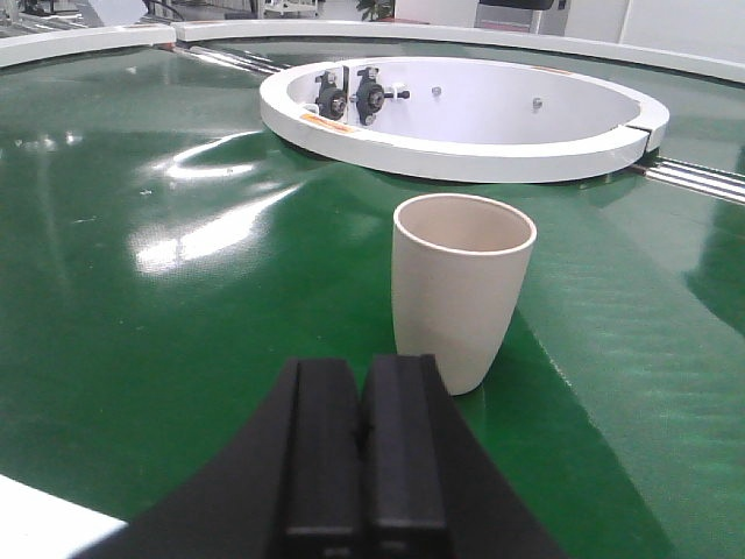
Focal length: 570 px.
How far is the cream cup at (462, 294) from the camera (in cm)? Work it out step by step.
Physical size ≈ 6.9 cm
Opposite edges: (392, 274), (514, 309)
Size in pixels = √((514 - 392)² + (309 - 274)²) = 127 px
Depth = focal length × physical size / size in pixels = 570 × 6.9 / 127 = 31.0 cm
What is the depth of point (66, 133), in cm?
72.4
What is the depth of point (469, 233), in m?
0.35
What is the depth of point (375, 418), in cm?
9.4
